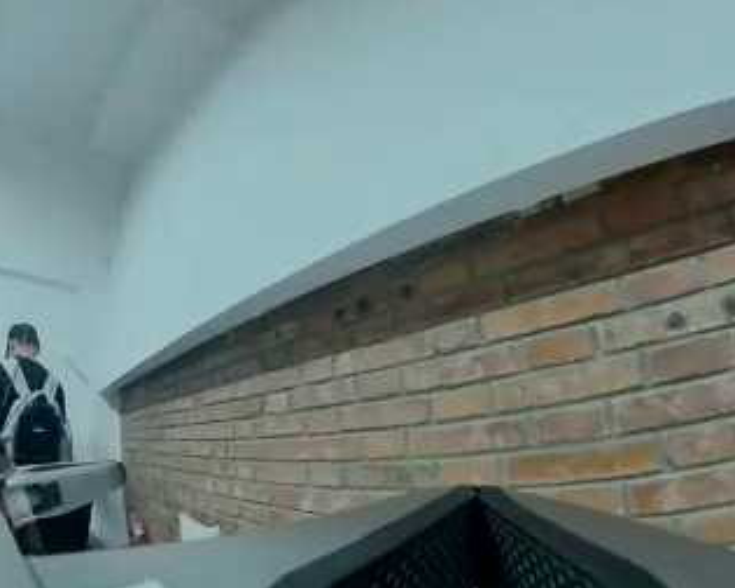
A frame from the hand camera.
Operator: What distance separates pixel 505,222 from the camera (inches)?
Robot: Around 22.3 inches.
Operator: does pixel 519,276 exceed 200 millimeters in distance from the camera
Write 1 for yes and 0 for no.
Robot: 1
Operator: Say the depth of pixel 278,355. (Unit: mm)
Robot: 954 millimeters.
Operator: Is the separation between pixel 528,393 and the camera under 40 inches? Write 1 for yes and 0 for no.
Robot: 1
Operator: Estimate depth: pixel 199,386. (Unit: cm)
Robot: Approximately 129.9 centimeters.
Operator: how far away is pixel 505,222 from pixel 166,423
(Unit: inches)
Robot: 64.8 inches
